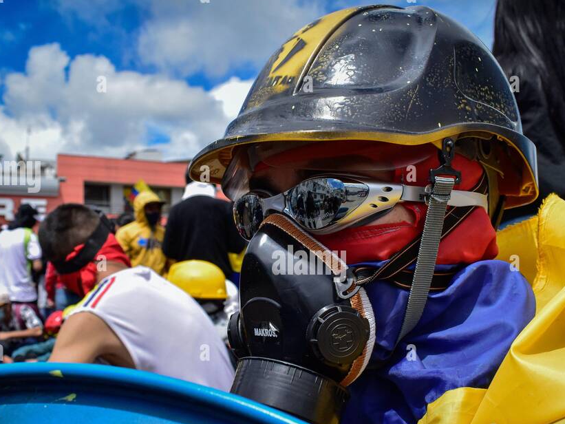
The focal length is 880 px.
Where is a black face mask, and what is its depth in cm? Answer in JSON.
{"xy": [299, 324], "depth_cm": 65.2}
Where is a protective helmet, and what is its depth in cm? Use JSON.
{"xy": [384, 94], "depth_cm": 65.4}
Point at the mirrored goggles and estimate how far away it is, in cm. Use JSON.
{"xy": [338, 204], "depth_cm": 65.7}
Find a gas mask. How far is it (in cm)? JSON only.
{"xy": [320, 285], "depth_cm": 65.3}
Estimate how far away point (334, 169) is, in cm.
67.9
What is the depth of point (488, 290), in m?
0.666
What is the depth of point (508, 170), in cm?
79.3
